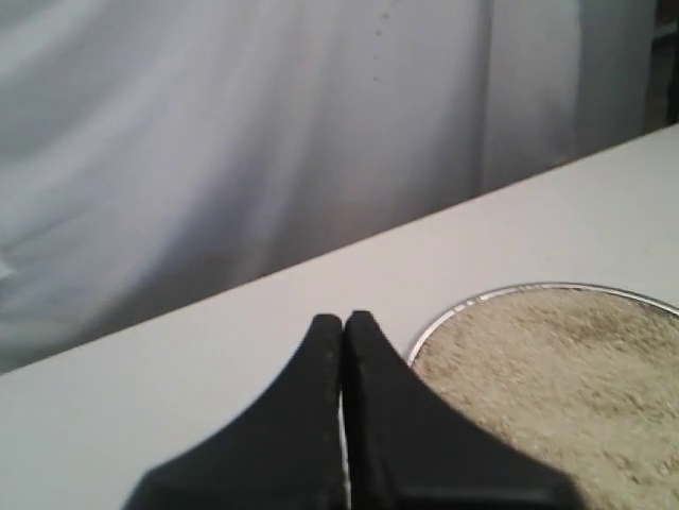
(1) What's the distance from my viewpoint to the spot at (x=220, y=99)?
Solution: 0.714 meters
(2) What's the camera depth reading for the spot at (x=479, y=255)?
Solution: 0.573 meters
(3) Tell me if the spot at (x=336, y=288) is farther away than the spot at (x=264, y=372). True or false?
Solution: true
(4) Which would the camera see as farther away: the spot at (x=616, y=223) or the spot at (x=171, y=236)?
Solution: the spot at (x=171, y=236)
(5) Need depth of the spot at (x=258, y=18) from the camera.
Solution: 0.684 meters
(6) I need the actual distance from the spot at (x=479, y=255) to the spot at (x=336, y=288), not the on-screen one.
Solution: 0.160 meters
